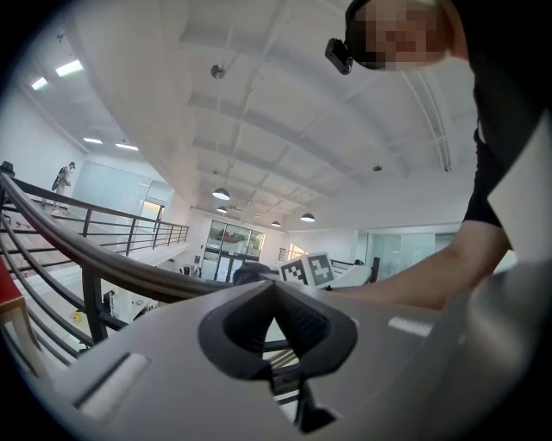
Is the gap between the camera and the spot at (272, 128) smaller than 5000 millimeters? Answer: Yes.
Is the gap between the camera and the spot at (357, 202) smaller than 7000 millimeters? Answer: Yes.
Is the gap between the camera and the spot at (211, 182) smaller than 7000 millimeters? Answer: Yes.
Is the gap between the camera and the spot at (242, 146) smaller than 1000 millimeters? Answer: No.
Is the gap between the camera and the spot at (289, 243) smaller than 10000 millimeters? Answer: Yes.
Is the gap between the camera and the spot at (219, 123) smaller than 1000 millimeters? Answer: No.
